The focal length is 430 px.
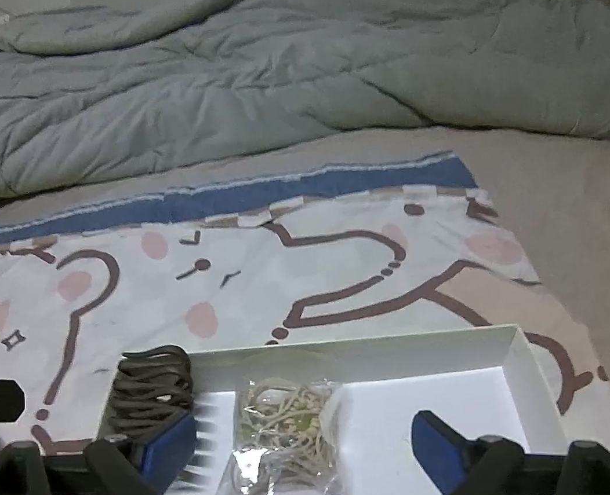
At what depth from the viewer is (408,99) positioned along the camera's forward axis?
669 millimetres

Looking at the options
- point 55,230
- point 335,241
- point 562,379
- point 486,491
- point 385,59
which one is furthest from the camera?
point 385,59

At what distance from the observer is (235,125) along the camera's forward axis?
0.651 meters

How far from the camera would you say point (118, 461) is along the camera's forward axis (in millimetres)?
74

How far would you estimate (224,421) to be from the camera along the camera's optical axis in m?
0.307

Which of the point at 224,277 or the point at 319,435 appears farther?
the point at 224,277

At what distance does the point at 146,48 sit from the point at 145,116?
0.276 m

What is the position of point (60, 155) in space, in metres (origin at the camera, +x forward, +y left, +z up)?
(0.615, 0.395, 0.163)

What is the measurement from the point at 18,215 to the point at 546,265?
2.514 ft

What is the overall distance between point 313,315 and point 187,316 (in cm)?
12.0

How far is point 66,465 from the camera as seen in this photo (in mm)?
74

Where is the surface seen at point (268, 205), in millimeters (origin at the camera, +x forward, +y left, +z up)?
(527, 44, 52)

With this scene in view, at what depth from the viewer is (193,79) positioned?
0.674 m

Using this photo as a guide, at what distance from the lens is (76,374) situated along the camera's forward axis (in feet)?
1.139

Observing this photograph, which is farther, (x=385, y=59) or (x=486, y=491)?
(x=385, y=59)

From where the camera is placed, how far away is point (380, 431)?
0.292 m

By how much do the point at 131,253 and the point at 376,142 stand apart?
400 mm

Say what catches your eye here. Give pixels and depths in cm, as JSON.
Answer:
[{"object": "rumpled grey duvet", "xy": [269, 66], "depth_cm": 66.2}, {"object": "white open box", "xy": [525, 367], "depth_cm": 28.5}]
